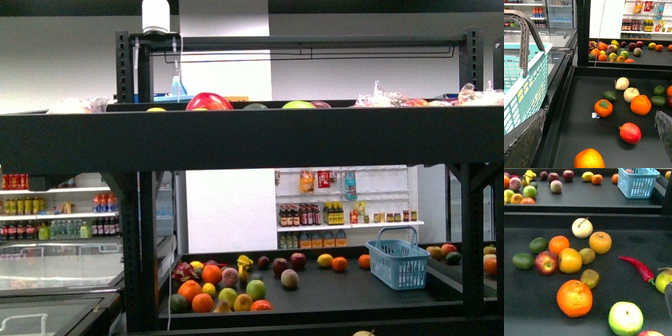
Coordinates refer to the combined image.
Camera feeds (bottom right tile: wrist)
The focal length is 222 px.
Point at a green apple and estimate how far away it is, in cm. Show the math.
Position in the image: (625, 319)
Endpoints: (608, 319), (643, 319)
Size in pixels = 643 - 608 = 35 px
Real size: about 8.5 cm
Distance from the camera = focal length * real size / size in pixels = 222 * 8.5 / 35 = 53.9 cm
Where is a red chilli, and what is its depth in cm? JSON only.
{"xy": [637, 267], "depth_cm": 79.3}
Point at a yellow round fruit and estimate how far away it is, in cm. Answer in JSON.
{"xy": [569, 259], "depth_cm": 74.7}
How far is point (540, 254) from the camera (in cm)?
76.7
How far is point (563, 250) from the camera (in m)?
0.788
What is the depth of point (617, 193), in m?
1.605
